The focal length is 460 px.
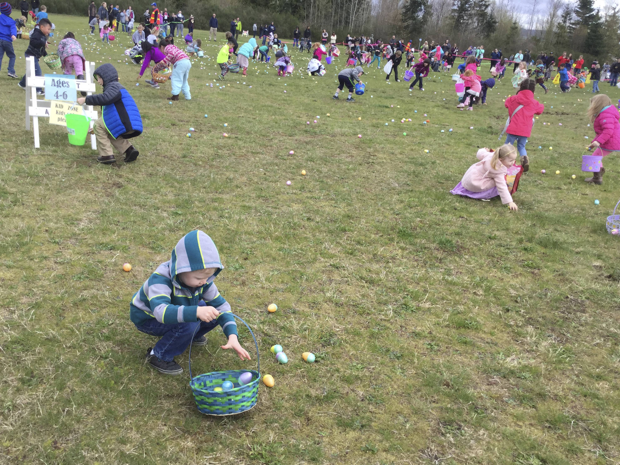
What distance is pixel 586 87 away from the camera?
27.9 m

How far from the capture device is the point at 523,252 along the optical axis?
17.9 feet

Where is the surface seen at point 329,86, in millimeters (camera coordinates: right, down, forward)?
(771, -5743, 17933)

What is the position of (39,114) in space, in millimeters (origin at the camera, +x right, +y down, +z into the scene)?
(-4205, -1835, 7105)

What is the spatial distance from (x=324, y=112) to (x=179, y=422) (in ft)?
36.6

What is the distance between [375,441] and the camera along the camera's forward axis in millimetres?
2760

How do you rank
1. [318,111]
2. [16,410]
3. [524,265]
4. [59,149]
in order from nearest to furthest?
[16,410]
[524,265]
[59,149]
[318,111]

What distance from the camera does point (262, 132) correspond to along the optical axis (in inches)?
392

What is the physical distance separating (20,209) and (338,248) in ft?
11.8

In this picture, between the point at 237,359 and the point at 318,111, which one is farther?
the point at 318,111

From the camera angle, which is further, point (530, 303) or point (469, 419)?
point (530, 303)

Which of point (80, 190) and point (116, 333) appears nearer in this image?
point (116, 333)

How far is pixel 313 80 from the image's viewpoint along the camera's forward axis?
63.4 ft

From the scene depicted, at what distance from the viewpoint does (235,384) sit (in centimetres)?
304

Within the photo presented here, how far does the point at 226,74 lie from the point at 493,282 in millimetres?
15582

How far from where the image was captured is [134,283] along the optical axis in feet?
13.4

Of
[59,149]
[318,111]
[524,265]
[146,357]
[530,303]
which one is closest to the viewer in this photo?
[146,357]

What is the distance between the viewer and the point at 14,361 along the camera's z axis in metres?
3.04

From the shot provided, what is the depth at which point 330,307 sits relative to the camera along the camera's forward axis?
4.07 m

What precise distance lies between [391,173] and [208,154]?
3.24 meters

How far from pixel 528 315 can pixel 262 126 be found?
25.2ft

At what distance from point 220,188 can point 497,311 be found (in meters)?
4.06

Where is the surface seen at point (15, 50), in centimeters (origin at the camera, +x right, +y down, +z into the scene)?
(-1140, -703, 1770)
